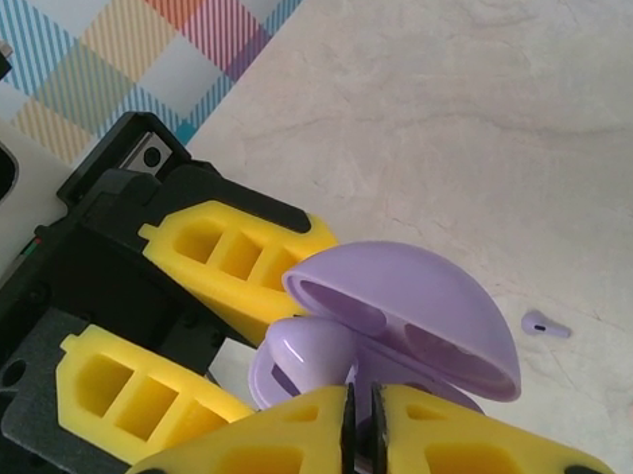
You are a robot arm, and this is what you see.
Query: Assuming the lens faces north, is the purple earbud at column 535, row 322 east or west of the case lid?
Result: East.
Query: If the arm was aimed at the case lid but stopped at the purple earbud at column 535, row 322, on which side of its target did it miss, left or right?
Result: Right.
